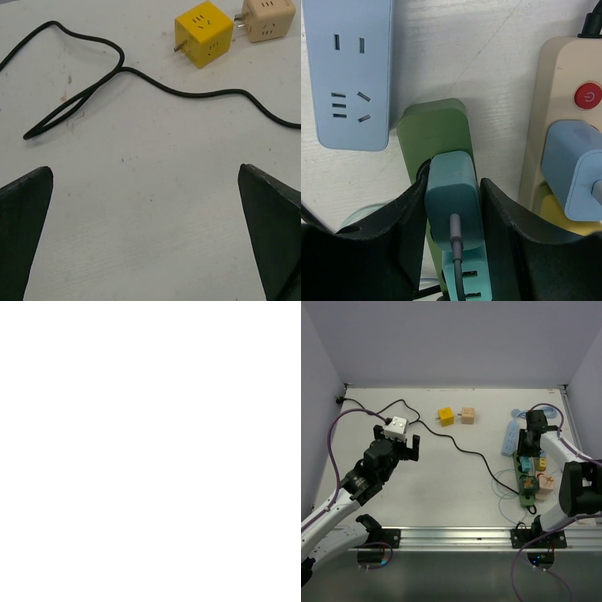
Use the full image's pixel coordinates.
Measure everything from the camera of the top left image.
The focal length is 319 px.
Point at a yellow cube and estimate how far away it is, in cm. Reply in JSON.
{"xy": [204, 33], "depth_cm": 42.3}
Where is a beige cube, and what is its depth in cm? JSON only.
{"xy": [269, 13], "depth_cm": 43.6}
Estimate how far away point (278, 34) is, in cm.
47.4
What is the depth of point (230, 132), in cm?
41.7
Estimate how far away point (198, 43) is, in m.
0.42
